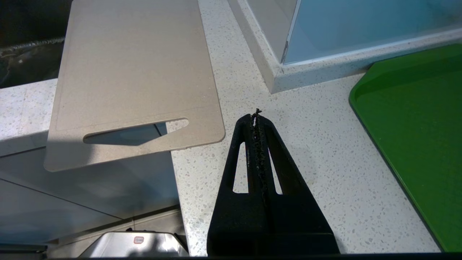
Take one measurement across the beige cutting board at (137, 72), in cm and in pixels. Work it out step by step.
Physical size: about 24.9 cm
Endpoints: (56, 87), (210, 59)
Size in pixels = sqrt((210 - 56)^2 + (87 - 59)^2) = 157 px
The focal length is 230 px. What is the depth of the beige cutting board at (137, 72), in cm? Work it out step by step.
Distance from the camera = focal length * physical size / size in pixels = 230 * 24.9 / 157 = 36.5 cm
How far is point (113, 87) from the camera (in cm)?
36.8
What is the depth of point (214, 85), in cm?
37.0
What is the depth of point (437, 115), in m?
0.353
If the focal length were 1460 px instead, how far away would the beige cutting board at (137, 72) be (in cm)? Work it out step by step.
Distance from the camera = focal length * physical size / size in pixels = 1460 * 24.9 / 157 = 231.6 cm
